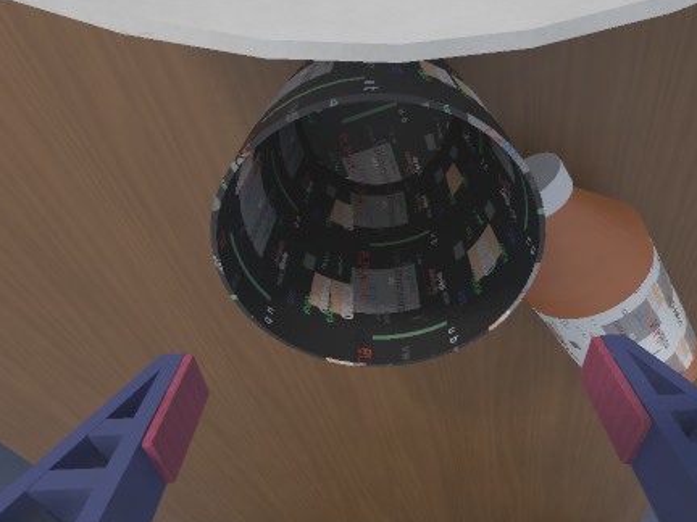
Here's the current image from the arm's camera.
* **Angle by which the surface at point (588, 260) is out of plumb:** 57 deg
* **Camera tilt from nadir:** 37 deg
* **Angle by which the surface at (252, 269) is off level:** 89 deg
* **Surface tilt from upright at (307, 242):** 4 deg
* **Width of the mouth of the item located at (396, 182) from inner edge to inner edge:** 8.5 centimeters
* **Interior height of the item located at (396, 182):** 11.1 centimeters
